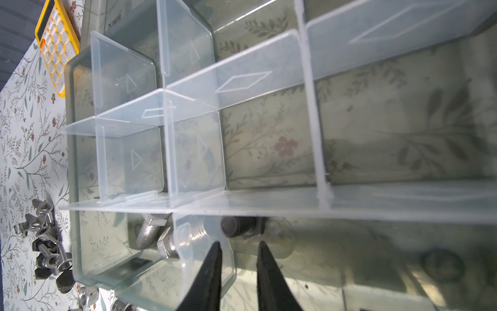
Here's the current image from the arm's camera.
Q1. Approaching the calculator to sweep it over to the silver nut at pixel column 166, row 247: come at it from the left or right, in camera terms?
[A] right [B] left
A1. B

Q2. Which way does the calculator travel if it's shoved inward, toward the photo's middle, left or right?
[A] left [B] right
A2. B

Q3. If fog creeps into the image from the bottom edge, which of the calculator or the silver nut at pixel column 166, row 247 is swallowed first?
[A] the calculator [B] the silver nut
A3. B

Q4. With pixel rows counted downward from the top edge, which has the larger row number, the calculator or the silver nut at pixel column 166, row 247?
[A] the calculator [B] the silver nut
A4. B

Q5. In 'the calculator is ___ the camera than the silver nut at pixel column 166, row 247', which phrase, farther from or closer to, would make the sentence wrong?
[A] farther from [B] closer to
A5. B

